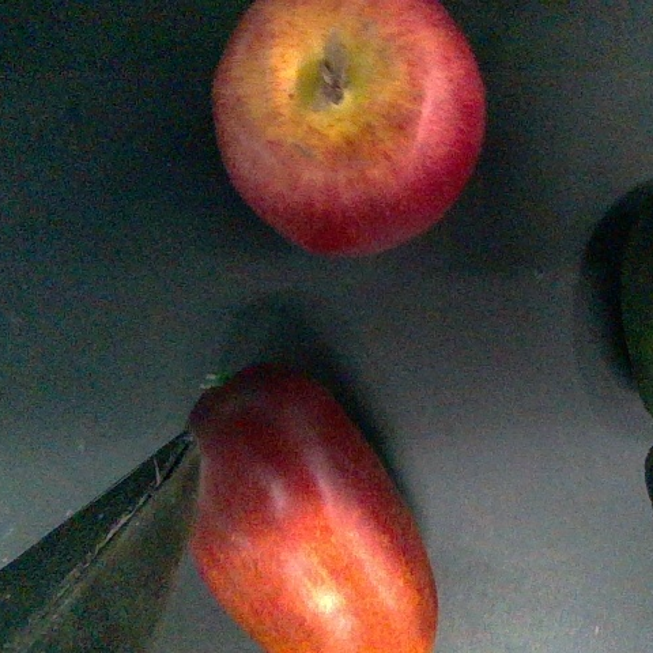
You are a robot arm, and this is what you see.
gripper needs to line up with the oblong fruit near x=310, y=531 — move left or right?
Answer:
Left
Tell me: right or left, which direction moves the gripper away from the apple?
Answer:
Right
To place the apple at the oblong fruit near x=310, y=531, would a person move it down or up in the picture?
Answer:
Down
